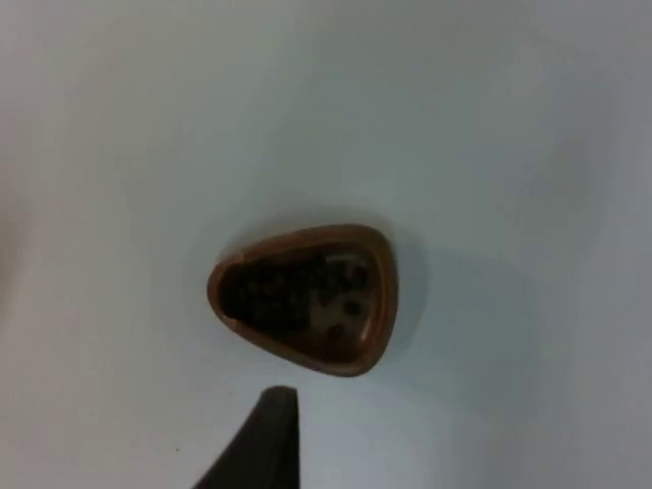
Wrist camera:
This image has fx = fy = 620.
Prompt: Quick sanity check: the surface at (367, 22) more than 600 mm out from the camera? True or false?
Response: false

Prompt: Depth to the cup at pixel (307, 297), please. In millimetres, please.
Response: 317 mm

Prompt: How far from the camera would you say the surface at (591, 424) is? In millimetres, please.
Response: 316 mm

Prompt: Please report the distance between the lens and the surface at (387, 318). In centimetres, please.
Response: 29.7 cm

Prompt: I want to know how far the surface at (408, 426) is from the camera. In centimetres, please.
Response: 32.0 cm

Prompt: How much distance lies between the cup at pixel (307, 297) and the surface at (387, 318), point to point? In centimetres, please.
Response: 4.5 cm

